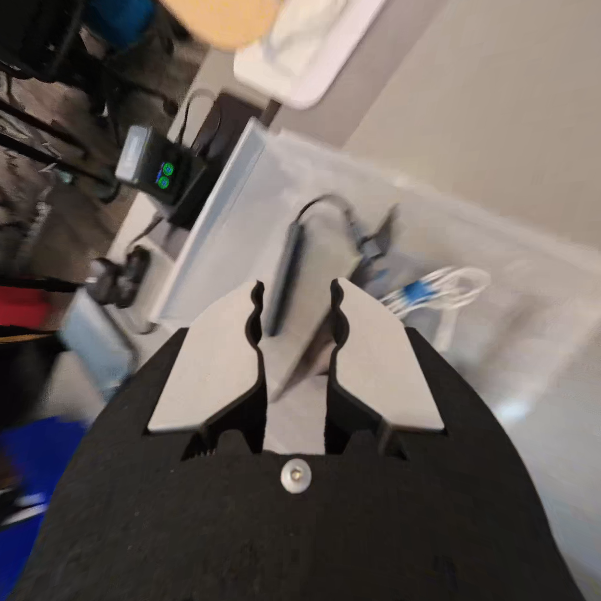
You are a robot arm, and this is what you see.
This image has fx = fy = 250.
- I'd like to know which is nearer the camera: the spot at pixel x=235, y=426 or the spot at pixel x=457, y=15.
- the spot at pixel x=235, y=426
- Estimate the distance between the camera and the spot at pixel x=297, y=599.
- approximately 0.036 m
- please estimate depth for the spot at pixel x=456, y=10
- approximately 0.255 m
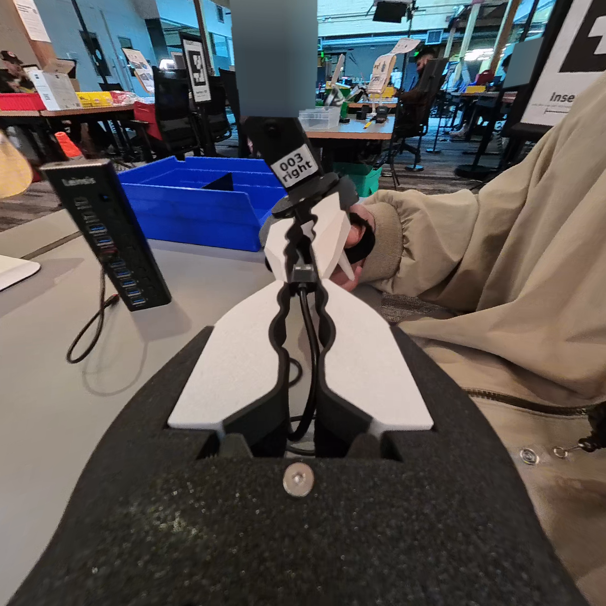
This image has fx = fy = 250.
- I'd like to know which is nearer the camera: the spot at pixel x=157, y=342 or the spot at pixel x=584, y=591.
- the spot at pixel x=584, y=591
- Estimate the distance between the camera and the spot at pixel x=40, y=345.
- approximately 0.282 m
- please estimate depth for the spot at pixel x=46, y=273
- approximately 0.397 m
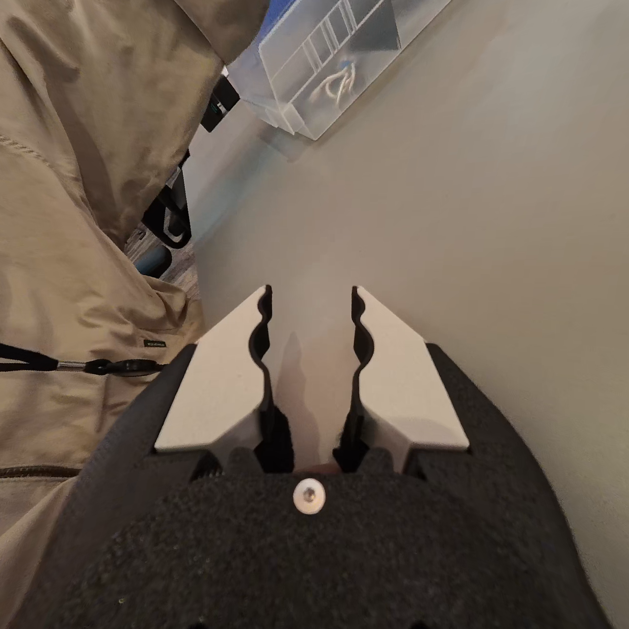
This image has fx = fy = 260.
- I'd like to know which is nearer the camera: the spot at pixel x=566, y=27 or the spot at pixel x=270, y=296.
- the spot at pixel x=270, y=296
- Estimate the distance between the camera and the spot at pixel x=430, y=83.
- approximately 0.245 m
- please estimate depth for the spot at pixel x=34, y=58
- approximately 0.232 m
